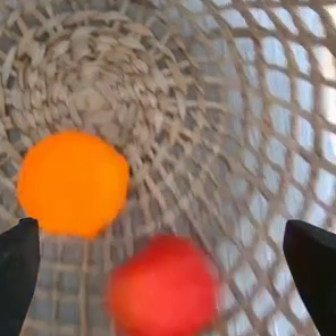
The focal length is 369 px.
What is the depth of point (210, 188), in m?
0.299
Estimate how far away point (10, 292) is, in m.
0.084
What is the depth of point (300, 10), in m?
0.229
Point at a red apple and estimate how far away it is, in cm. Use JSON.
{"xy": [162, 293], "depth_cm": 20.6}
